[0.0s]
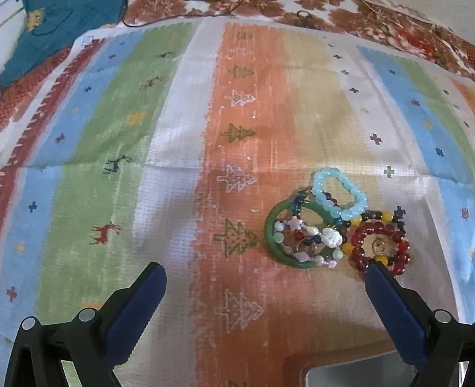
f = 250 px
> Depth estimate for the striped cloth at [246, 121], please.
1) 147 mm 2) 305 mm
2
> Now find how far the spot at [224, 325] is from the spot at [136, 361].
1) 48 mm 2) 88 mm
2
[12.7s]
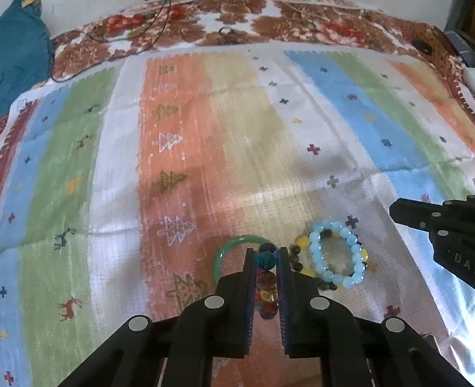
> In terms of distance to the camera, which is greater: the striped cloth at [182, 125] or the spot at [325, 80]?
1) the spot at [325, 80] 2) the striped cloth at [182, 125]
1
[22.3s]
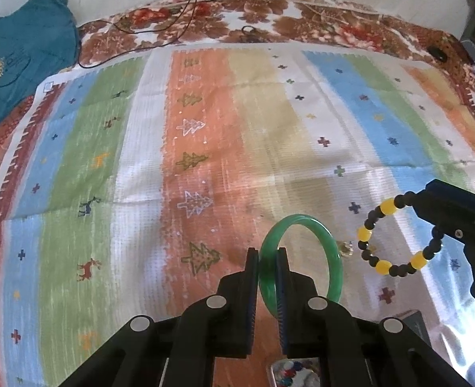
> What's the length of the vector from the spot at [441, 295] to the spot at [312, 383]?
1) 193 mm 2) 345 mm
1
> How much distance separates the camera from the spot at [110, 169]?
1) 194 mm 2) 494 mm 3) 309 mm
3
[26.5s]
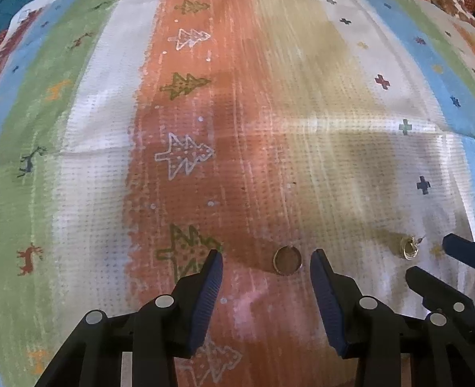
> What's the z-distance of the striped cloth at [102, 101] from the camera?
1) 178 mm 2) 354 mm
1
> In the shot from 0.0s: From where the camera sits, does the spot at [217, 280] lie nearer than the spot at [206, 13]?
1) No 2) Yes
2
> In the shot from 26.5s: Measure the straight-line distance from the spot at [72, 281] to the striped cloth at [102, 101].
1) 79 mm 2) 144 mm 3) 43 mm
2
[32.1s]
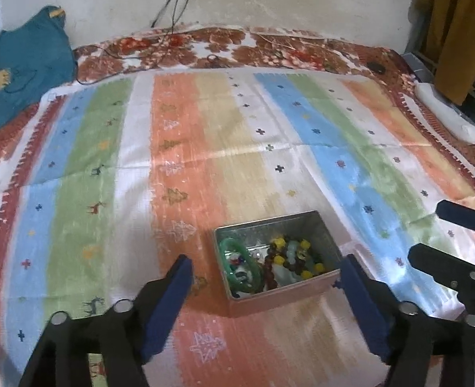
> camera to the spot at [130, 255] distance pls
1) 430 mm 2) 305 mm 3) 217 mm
2
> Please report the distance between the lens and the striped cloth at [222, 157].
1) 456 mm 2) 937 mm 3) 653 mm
1
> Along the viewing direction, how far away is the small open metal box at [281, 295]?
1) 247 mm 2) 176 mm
1
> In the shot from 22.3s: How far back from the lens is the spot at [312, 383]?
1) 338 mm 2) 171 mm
2
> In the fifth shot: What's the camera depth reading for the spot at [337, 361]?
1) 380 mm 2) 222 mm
2
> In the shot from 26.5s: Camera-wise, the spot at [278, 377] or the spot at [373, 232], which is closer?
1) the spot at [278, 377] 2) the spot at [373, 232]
1
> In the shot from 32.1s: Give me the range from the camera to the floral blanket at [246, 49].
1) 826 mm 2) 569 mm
1
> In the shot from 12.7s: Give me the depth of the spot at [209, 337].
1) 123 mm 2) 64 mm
2
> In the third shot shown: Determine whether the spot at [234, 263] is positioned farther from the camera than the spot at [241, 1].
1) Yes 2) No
2
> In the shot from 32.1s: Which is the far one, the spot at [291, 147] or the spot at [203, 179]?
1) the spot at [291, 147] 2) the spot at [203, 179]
1
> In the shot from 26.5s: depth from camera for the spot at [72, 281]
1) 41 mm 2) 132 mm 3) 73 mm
2
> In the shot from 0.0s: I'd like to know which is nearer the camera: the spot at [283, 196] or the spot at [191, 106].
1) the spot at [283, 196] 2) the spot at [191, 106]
1
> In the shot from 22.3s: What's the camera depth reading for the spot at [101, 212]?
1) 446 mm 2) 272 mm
2
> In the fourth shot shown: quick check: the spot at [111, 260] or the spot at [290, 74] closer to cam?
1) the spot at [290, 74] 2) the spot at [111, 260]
2
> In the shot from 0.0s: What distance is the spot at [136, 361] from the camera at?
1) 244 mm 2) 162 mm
2
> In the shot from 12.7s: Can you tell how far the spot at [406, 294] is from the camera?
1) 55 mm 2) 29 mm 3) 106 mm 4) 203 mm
4
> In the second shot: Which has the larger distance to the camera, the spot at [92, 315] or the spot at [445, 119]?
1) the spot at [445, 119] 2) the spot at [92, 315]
1
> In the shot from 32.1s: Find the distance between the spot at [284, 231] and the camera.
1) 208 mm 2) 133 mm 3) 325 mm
3
